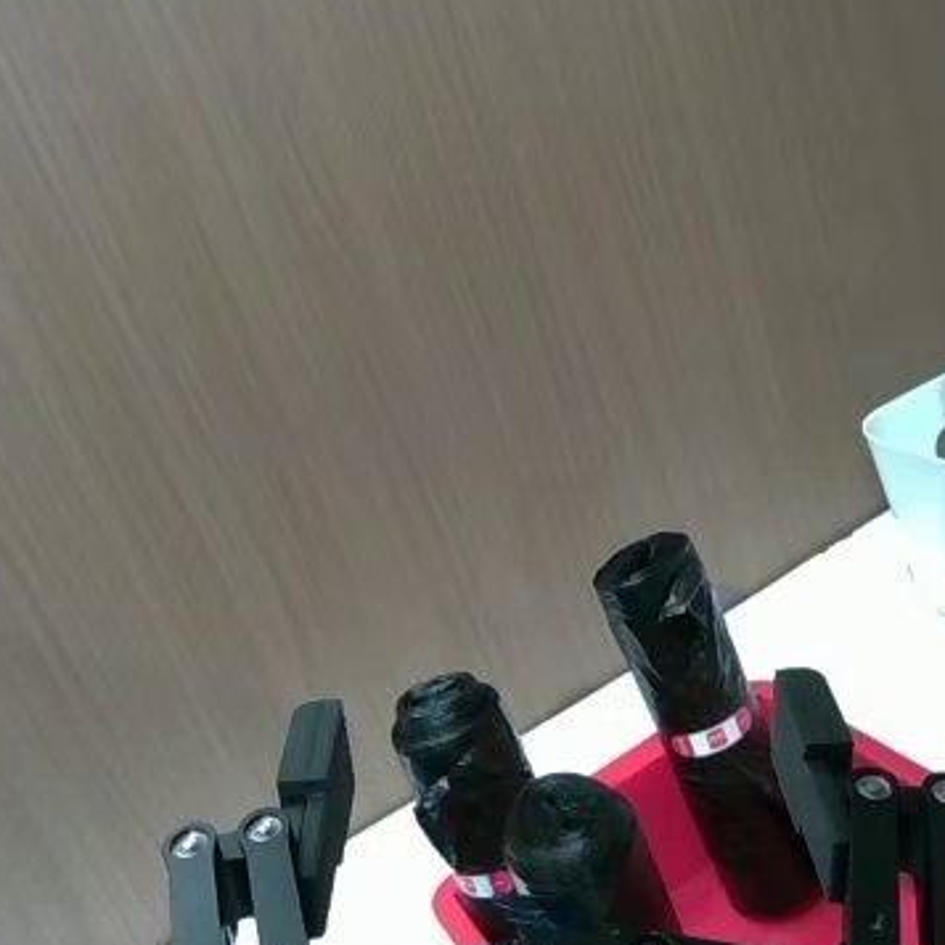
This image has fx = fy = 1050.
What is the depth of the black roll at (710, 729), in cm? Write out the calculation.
Real size ~ 16.3 cm
Edges: (636, 544), (783, 912)
Size in pixels = sqrt((783 - 636)**2 + (912 - 544)**2) = 396 px
Depth = focal length * real size / size in pixels = 1050 * 16.3 / 396 = 43.2 cm
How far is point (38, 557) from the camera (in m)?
0.49
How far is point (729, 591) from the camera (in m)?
0.67
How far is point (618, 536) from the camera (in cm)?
62.4
